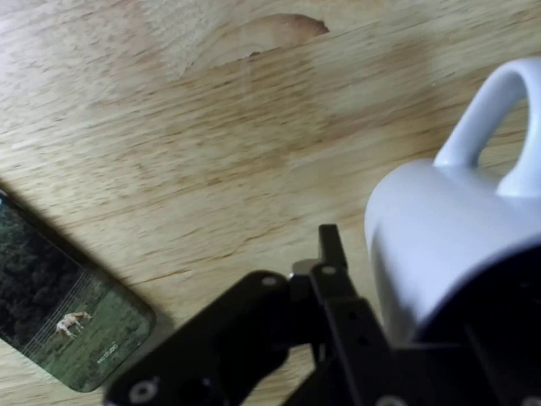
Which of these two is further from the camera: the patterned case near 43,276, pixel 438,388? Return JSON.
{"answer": "patterned case near 43,276"}
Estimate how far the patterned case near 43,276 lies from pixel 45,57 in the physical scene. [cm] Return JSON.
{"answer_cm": 11.8}
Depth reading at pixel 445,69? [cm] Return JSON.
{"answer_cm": 20.0}
